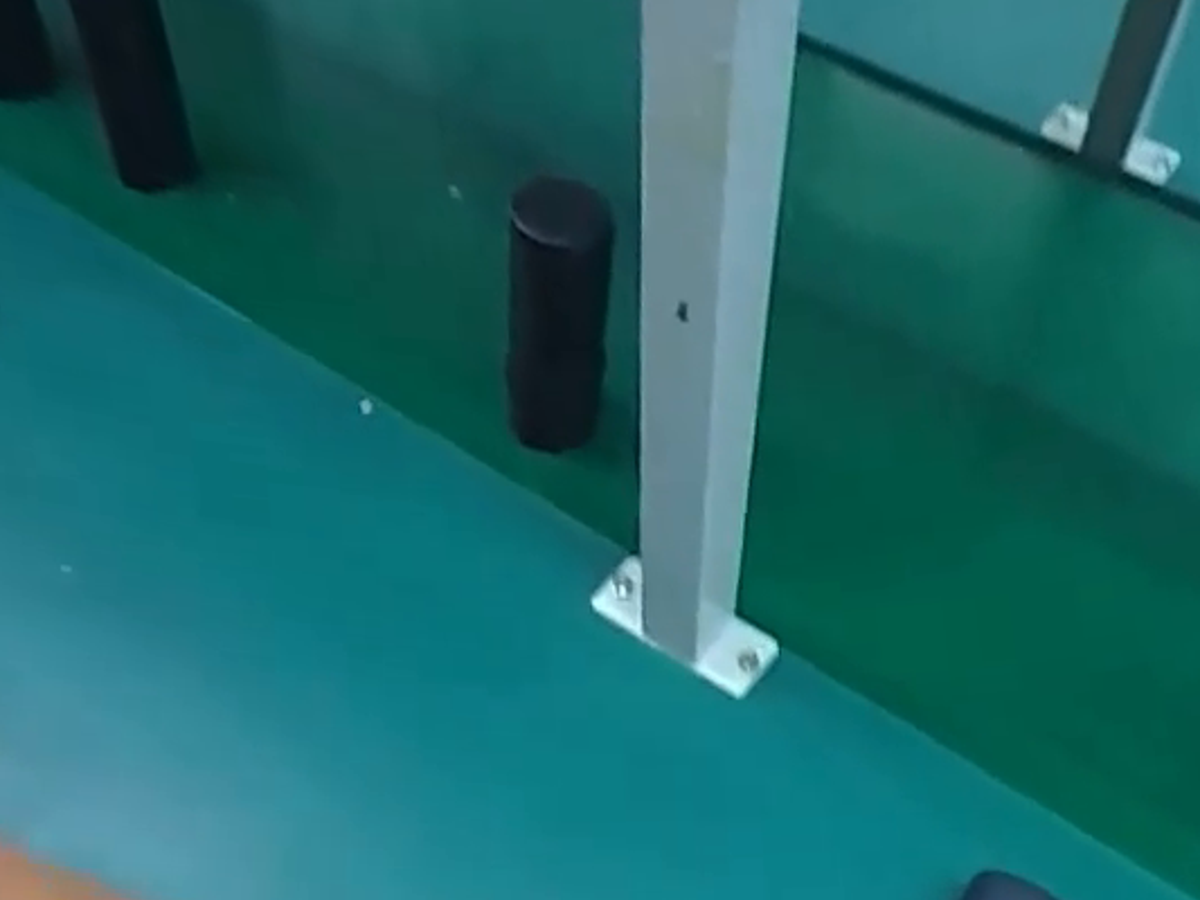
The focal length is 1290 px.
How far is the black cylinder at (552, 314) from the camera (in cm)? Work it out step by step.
Edge pixels: (563, 177), (554, 454)
True size ~ 15.4 cm
Size in the image = sqrt((563 - 554)**2 + (454 - 177)**2) = 277 px
Distance from the camera = focal length * true size / size in the image = 1290 * 15.4 / 277 = 71.7 cm
